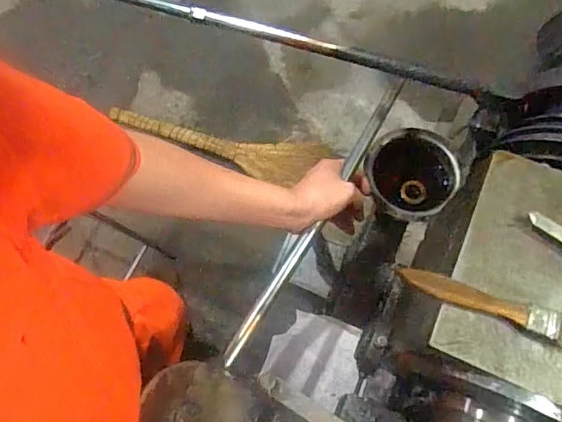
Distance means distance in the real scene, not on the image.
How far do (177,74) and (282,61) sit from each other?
0.372 meters

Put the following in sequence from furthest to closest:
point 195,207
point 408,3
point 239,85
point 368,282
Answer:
point 408,3
point 239,85
point 368,282
point 195,207

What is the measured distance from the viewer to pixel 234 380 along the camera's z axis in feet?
1.499

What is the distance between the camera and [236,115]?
5.456 feet

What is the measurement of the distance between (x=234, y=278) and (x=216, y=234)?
0.138 metres

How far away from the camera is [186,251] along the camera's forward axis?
1361 millimetres

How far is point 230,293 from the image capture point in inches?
54.06

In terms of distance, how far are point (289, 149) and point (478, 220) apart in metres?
1.195

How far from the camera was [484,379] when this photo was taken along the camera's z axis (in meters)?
0.343

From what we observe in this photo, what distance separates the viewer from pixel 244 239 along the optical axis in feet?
4.557

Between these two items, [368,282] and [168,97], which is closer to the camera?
[368,282]

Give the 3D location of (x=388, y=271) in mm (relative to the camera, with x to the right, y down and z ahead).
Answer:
(150, 84, 671)

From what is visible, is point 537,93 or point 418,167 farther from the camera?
point 418,167

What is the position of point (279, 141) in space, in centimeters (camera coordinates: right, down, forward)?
(-0.7, -23.0, 156.7)

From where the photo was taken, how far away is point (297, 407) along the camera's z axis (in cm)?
44.0

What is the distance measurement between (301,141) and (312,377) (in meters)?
1.065

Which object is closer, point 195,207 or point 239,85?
point 195,207

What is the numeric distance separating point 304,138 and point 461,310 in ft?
4.158

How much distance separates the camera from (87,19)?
4.985 ft

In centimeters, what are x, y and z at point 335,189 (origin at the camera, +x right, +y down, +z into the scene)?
(5.9, -2.4, 51.8)

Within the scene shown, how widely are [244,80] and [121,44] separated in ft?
1.401

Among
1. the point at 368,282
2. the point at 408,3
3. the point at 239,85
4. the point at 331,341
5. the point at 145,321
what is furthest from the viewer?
the point at 408,3

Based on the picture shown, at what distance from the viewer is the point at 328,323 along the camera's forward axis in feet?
2.122
